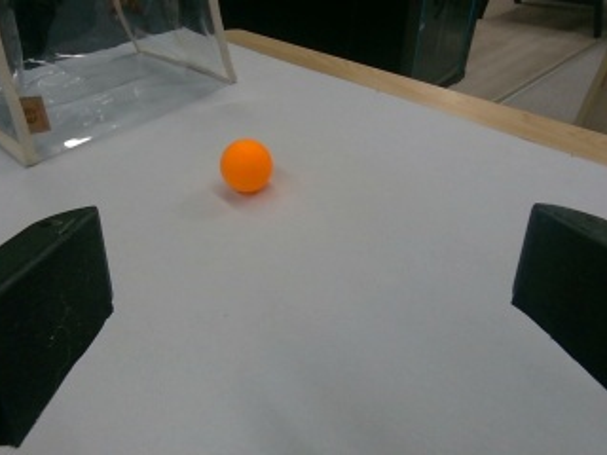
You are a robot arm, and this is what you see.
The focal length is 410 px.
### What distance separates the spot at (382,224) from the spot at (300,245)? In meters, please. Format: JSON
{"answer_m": 0.060}

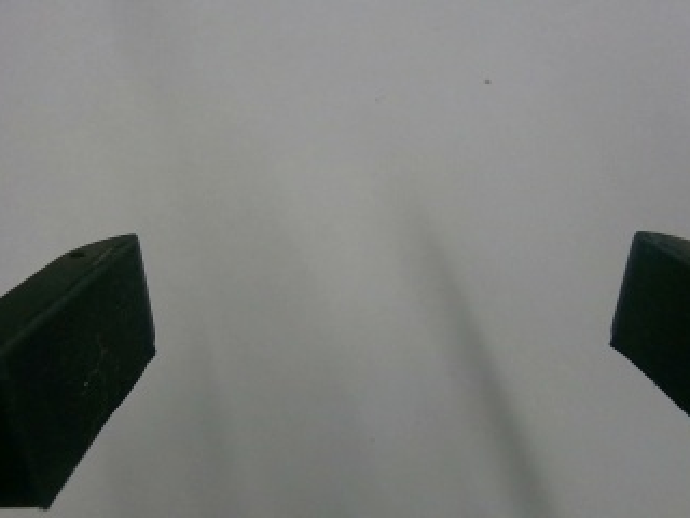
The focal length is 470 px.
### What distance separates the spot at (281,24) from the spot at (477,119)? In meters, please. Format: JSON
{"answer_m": 0.102}

